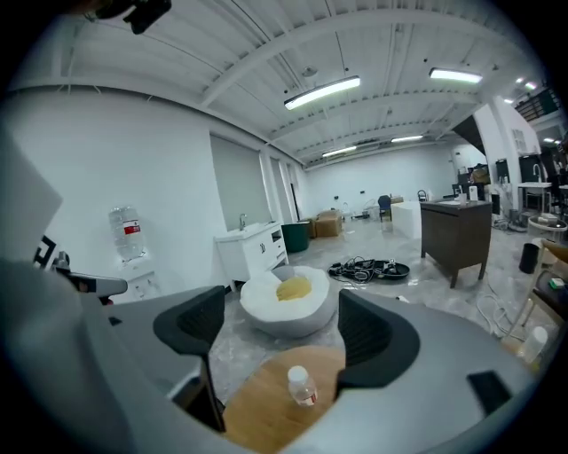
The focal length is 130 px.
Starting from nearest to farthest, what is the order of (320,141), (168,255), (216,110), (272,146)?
(168,255), (216,110), (272,146), (320,141)

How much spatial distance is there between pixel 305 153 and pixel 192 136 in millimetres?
3723

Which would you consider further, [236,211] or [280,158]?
[280,158]

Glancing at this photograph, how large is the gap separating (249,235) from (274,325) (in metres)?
0.97

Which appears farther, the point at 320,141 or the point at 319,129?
the point at 320,141

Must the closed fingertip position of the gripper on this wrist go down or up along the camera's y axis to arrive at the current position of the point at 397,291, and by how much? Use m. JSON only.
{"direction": "down", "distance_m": 0.603}

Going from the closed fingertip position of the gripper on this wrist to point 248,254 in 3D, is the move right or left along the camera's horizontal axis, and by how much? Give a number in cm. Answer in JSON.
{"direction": "left", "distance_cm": 38.4}

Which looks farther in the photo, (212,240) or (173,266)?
(212,240)

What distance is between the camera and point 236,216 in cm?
221.2

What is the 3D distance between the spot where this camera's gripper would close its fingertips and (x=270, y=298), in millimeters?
1193

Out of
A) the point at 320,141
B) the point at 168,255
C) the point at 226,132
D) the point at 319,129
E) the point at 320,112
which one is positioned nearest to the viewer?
the point at 168,255

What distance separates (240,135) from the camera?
7.623ft

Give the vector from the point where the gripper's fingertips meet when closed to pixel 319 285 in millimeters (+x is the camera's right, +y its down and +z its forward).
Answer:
(343, 513, 1018)

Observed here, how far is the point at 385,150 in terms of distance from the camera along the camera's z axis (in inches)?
149.28

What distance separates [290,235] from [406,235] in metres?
2.45

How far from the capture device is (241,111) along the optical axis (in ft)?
6.36

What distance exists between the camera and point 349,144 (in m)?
3.98

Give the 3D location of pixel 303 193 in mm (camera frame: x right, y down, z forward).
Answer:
(806, -1146, 5010)

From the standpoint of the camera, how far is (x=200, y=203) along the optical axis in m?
1.52

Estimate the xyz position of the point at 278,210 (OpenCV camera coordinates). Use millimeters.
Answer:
(-92, -318, 3235)

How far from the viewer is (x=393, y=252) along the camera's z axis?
1746 millimetres

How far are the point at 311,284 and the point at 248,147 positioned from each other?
2.98 metres

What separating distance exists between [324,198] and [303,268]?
435.4 cm

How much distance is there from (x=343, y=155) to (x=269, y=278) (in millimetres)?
5156

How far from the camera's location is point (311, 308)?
87.7cm

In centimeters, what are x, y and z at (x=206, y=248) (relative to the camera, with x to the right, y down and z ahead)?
(-93.3, 31.1, 151.0)

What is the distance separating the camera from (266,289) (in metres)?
1.27
